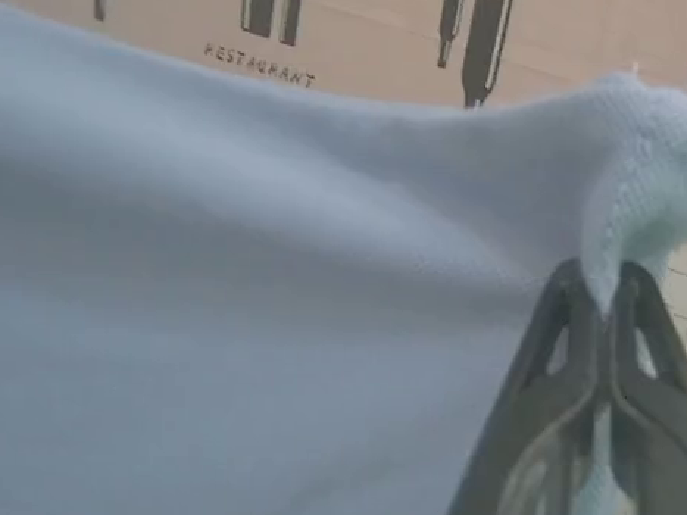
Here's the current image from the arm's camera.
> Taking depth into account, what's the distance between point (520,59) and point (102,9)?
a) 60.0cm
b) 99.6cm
a)
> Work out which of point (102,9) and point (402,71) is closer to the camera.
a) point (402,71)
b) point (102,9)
a)
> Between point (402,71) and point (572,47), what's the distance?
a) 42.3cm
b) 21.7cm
b)
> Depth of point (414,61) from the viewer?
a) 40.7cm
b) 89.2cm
b)
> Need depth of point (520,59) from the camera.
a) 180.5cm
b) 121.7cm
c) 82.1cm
c)
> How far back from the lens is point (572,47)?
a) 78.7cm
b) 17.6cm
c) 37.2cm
a)
